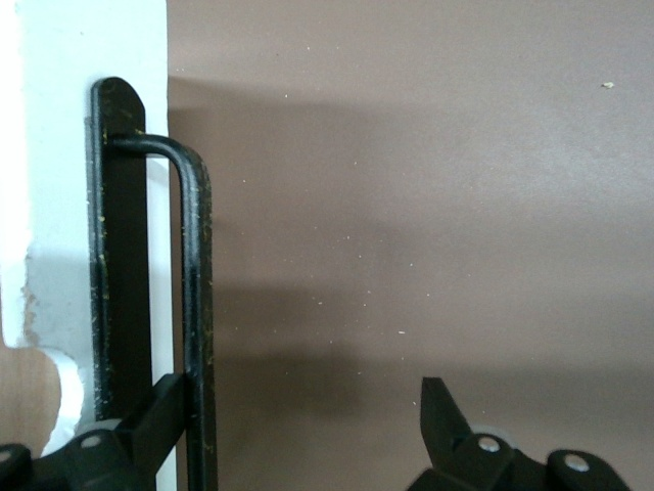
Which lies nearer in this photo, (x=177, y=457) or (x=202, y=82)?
(x=177, y=457)

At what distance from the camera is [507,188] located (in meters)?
0.273

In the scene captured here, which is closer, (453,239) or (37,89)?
(37,89)

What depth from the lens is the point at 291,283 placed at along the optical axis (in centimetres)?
29.7

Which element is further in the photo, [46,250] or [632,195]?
[632,195]

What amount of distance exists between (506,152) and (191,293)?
0.233 metres

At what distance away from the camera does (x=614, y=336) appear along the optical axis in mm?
268

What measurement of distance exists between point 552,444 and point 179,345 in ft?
0.858

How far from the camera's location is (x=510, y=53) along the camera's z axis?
0.882ft

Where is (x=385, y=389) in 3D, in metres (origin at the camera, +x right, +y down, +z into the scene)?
(0.041, 0.102, 0.291)

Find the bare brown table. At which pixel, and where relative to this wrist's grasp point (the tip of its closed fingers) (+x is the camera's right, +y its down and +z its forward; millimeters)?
[429, 184], offset (81, -108, 116)

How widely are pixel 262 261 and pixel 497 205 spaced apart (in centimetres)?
17.4

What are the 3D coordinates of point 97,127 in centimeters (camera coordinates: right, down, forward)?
(-8.3, -4.4, 14.0)

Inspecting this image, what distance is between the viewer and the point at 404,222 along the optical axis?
0.931ft

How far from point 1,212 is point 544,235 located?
290 mm

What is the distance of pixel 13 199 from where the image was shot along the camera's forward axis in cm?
11.9

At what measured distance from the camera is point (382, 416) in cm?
29.2

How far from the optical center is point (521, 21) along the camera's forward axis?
10.52 inches
